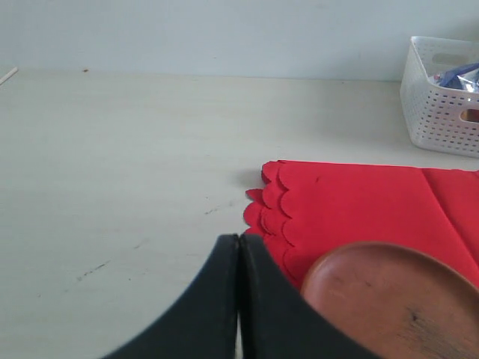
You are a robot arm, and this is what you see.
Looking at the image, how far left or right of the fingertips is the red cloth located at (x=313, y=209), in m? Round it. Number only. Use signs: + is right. +0.07
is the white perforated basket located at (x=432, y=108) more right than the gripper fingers yes
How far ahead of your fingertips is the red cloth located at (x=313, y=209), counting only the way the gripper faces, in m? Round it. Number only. 0.23
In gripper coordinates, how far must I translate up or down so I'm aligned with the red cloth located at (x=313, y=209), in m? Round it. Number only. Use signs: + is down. +0.10
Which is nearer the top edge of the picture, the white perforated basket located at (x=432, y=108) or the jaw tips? the white perforated basket located at (x=432, y=108)
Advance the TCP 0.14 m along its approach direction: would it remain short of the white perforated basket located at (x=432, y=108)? yes
